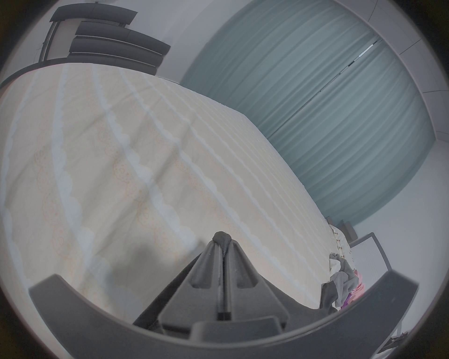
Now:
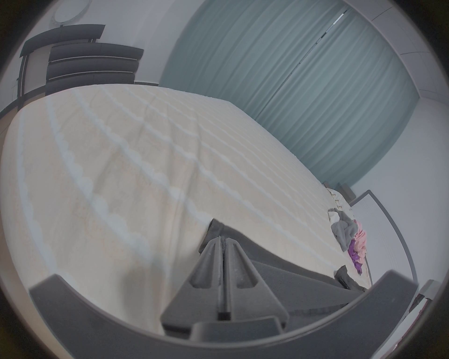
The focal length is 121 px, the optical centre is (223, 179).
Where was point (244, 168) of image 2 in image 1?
[237, 204]
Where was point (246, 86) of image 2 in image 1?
[264, 103]
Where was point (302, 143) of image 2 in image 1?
[312, 173]
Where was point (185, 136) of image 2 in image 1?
[158, 140]
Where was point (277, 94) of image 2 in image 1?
[296, 117]
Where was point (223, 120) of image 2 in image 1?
[229, 131]
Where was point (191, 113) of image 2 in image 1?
[188, 114]
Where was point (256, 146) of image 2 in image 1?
[263, 170]
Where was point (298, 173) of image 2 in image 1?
[305, 208]
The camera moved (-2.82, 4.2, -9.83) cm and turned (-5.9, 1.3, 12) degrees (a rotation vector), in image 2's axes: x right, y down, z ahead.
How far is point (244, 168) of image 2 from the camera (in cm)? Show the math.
Match in image 1: (237, 204)
Lens distortion: small
Corrected for the turn = (237, 204) rotated by (5.9, -1.3, -12) degrees = (238, 188)
Shift in y = 188 - 168 = 20 px
Pixels from centre = 188 - 179 = 9 px
Depth = (focal length * move down - pixels from centre * move ahead) / shift = (121 * 4.2 - 9 * (-9.83)) / 20 = (508.2 - (-88.47)) / 20 = 596.67 / 20 = 29.8 cm
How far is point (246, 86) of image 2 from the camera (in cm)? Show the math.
Match in image 1: (264, 103)
Lens distortion: too large to triangulate
Estimated depth ≈ 121.4 cm
